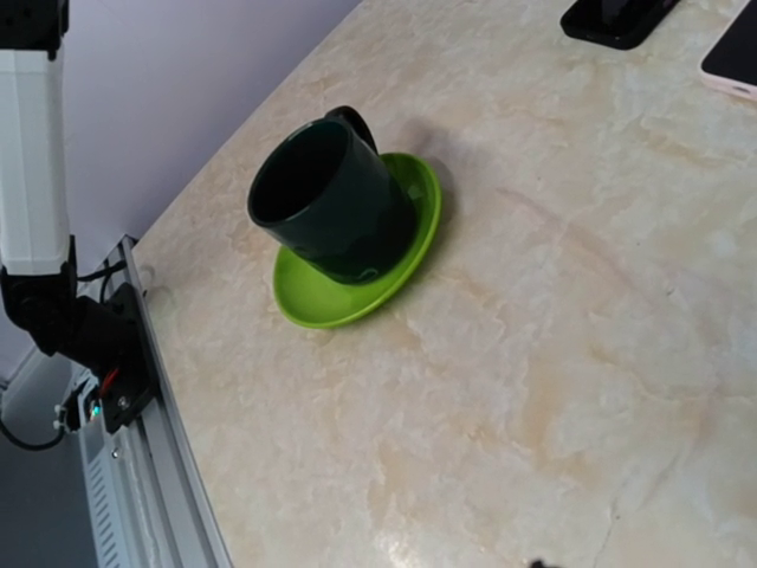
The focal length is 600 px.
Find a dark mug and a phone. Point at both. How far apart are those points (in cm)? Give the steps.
Dark mug: at (327, 198), depth: about 35.3 cm
Phone: at (619, 24), depth: about 39.3 cm
Gap across the image: about 24.4 cm
Depth gap = 39.3 - 35.3 = 4.0 cm
Straight-line distance = sqrt(gap across the image^2 + depth gap^2) = sqrt(24.4^2 + 4.0^2) = 24.7 cm
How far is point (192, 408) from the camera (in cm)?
47.5
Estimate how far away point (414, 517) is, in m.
0.307
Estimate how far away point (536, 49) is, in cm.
45.1
